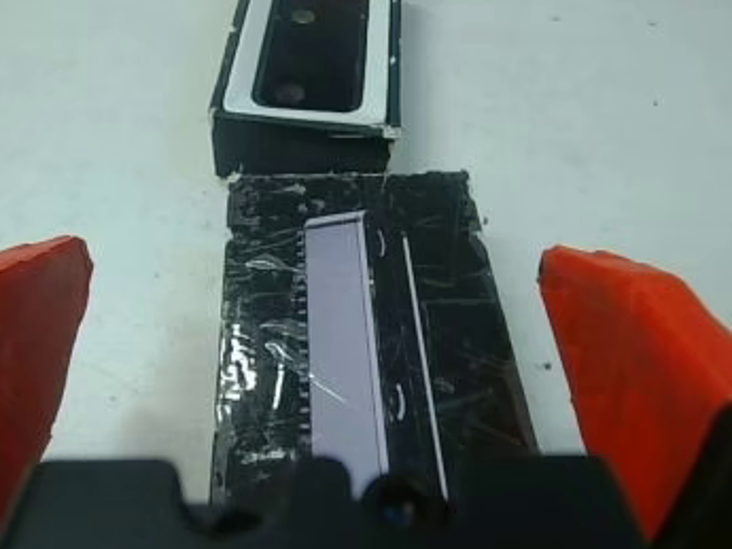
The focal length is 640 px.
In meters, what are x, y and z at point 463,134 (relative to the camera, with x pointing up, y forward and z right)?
(0.043, 0.204, 0.030)

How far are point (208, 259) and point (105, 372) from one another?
0.040 m

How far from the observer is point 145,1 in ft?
0.775

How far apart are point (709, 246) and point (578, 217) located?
0.036 meters

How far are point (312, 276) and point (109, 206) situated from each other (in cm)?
6.9

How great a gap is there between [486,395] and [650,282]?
4.0 cm

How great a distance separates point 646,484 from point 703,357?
0.020m

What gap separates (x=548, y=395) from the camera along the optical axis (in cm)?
14.9

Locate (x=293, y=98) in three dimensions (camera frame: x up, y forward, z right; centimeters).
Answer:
(4.7, 17.2, -1.9)

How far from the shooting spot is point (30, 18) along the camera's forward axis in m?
0.224

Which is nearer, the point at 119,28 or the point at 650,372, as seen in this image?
the point at 650,372

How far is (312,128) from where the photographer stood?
0.550ft

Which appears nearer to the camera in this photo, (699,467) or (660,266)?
(699,467)

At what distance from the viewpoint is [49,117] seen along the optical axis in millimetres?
192

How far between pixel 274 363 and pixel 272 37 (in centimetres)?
10.8

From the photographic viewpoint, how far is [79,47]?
21.5 centimetres

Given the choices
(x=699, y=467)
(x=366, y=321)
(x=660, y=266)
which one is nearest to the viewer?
(x=699, y=467)

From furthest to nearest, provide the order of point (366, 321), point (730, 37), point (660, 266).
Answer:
point (730, 37), point (660, 266), point (366, 321)

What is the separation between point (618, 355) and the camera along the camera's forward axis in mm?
97

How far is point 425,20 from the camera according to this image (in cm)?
24.4

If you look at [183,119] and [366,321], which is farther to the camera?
[183,119]

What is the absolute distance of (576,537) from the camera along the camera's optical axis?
0.172 ft

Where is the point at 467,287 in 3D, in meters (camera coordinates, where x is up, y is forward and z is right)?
(-0.003, 0.142, 0.022)
